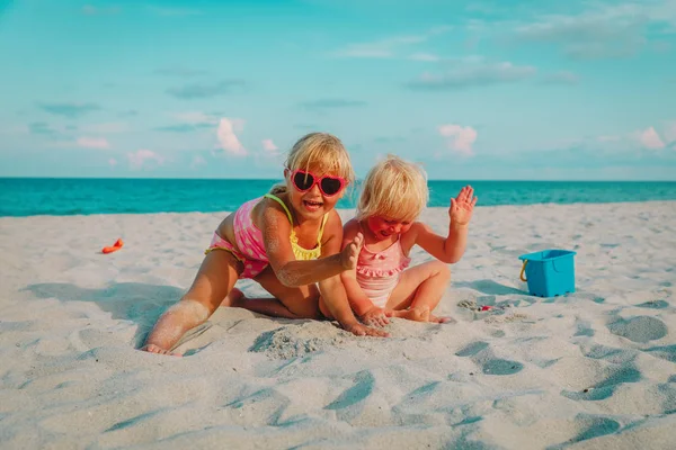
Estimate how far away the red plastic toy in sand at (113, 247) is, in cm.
627.7
